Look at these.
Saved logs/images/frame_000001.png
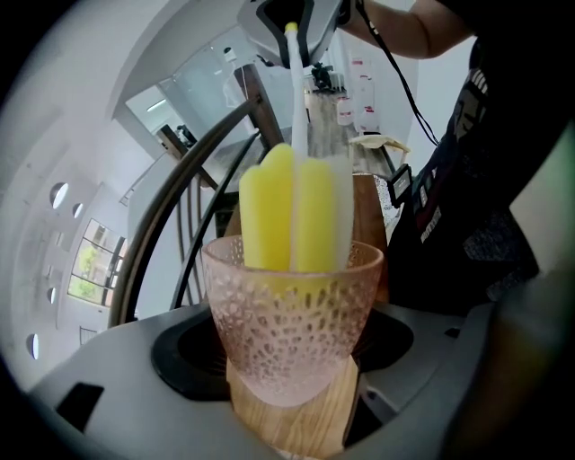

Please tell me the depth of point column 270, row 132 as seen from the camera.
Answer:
1.083 m
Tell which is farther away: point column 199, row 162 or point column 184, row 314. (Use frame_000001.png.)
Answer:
point column 199, row 162
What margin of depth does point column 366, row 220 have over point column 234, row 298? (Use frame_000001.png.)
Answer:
0.344 m
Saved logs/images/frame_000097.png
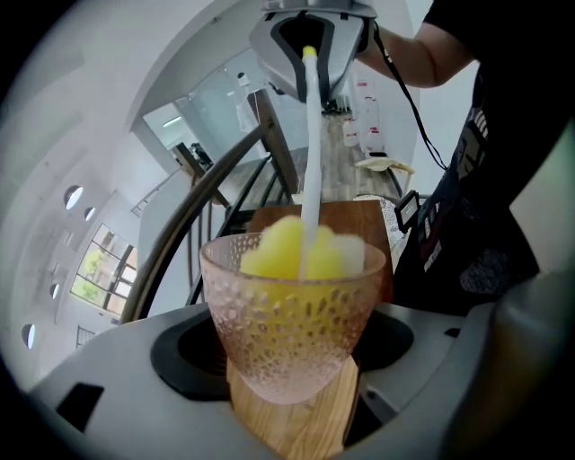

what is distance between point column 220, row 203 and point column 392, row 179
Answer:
2.805 m
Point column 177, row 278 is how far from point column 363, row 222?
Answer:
2.281 m
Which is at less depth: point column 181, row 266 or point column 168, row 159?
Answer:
point column 181, row 266
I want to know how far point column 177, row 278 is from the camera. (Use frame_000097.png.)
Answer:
1.591 m
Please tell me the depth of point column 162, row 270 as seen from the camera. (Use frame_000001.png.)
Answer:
1.430 m
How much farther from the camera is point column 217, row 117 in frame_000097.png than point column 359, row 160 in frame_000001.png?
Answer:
0.937 m
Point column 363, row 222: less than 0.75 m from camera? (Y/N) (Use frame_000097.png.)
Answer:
Y
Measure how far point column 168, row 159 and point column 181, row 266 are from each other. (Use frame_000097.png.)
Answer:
2.219 m
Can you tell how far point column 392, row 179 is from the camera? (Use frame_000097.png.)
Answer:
1.573 m
